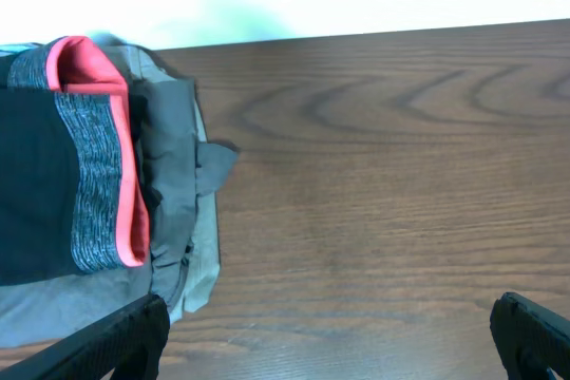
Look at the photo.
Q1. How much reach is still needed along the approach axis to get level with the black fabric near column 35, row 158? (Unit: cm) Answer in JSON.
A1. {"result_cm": 18.4}

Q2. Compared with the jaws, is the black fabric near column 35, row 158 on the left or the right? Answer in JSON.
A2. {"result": "left"}

